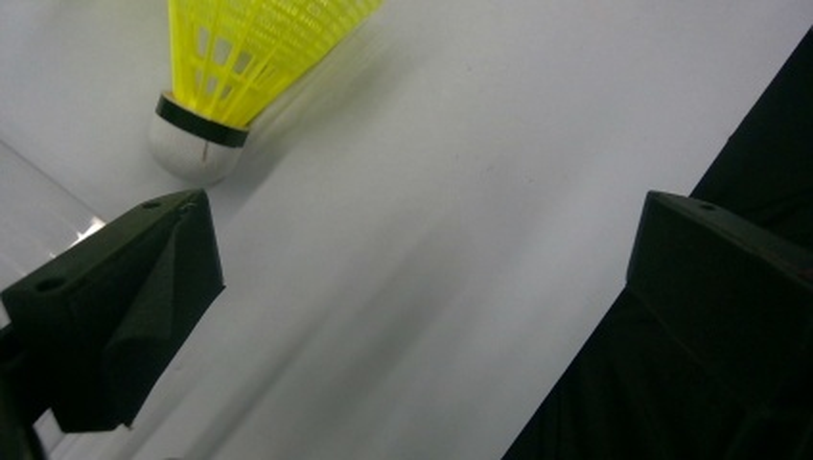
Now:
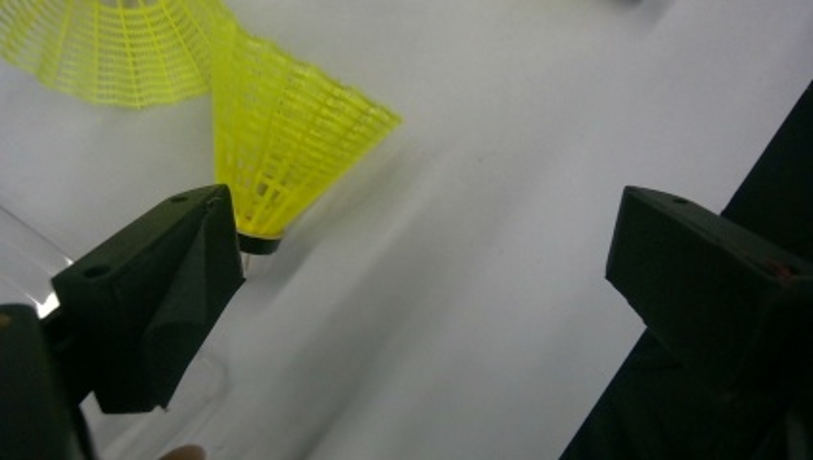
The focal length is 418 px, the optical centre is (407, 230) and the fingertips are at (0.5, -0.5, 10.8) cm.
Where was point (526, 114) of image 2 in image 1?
[521, 21]
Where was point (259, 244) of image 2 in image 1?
[222, 132]
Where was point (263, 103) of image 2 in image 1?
out of view
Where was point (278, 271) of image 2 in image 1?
[245, 177]
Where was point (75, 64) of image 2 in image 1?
out of view
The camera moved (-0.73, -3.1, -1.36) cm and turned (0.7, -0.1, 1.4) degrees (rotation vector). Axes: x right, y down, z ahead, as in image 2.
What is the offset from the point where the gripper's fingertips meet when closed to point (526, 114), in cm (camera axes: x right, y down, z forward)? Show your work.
Same point in image 1: (521, 21)
Lens distortion: small
Corrected for the turn = (521, 21) rotated by (-0.7, 0.1, -1.4) degrees = (516, 25)
Disparity in y = 25 - 114 = -89 px
Pixels from centre = 25 - 230 = -205 px
Depth = (focal length × move down - pixels from centre × move ahead) / disparity = (418 × (-3.1) - (-205) × (-1.36)) / (-89) = (-1295.8 - 278.8) / (-89) = -1574.6 / (-89) = 17.7 cm
Right of the camera = (x - centre x) × depth / focal length = (526 - 407) × 17.7 / 418 = 5.0 cm
Down from the camera = (y - centre y) × depth / focal length = (114 - 230) × 17.7 / 418 = -4.9 cm
From the fingertips = (right, down, depth) - fingertips = (5.0, -4.9, 17.7) - (0.5, -0.5, 10.8) = (4.5, -4.4, 6.9) cm
Is that point where the fingertips would close? no
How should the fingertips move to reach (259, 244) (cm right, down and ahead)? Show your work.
Same point in image 1: (222, 132)
Lens distortion: small
Corrected for the turn = (222, 132) rotated by (-0.7, 0.1, -1.4) degrees = (221, 142)
Disparity in y = 142 - 244 = -102 px
Pixels from centre = 142 - 230 = -88 px
Depth = (focal length × move down - pixels from centre × move ahead) / disparity = (418 × (-3.1) - (-88) × (-1.36)) / (-102) = (-1295.8 - 119.68) / (-102) = -1415.48 / (-102) = 13.9 cm
Right of the camera = (x - centre x) × depth / focal length = (259 - 407) × 13.9 / 418 = -4.9 cm
Down from the camera = (y - centre y) × depth / focal length = (244 - 230) × 13.9 / 418 = 0.5 cm
From the fingertips = (right, down, depth) - fingertips = (-4.9, 0.5, 13.9) - (0.5, -0.5, 10.8) = (-5.4, 1.0, 3.1) cm
Is that point where the fingertips would close? no
